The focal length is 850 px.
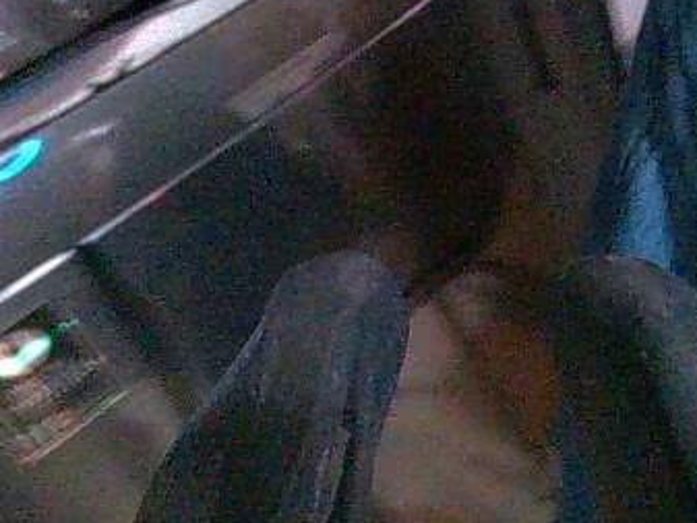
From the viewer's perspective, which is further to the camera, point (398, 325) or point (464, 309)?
point (464, 309)

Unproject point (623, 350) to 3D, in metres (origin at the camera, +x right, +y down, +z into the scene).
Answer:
(0.025, 0.008, 0.076)

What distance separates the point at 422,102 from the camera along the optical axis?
0.47 metres

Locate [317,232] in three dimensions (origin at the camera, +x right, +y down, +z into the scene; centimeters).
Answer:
(-1.5, -1.5, 42.9)

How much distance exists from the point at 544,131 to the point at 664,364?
1.646 ft

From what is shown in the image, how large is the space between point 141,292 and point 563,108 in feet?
1.07

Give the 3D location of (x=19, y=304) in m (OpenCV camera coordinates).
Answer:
(-0.128, 0.017, 0.339)

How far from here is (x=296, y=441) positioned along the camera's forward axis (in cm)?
6.8

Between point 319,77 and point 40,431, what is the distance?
8.07 inches

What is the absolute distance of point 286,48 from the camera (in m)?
0.41

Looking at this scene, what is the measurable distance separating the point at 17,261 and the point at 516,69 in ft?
1.06

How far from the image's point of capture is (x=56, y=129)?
0.34 metres

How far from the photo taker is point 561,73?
0.56 m

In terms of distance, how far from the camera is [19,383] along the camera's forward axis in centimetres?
34.3

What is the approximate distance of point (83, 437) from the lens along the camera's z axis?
36.2cm

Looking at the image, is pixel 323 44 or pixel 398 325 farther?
pixel 323 44

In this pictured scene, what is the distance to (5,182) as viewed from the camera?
330 millimetres

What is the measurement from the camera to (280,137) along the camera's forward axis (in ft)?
1.33

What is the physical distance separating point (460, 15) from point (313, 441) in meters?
0.44

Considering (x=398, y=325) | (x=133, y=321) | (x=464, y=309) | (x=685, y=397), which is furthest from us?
(x=464, y=309)

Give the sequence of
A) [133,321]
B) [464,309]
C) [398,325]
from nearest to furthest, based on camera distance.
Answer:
[398,325] < [133,321] < [464,309]

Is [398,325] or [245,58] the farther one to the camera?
[245,58]

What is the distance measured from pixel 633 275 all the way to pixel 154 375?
1.045ft
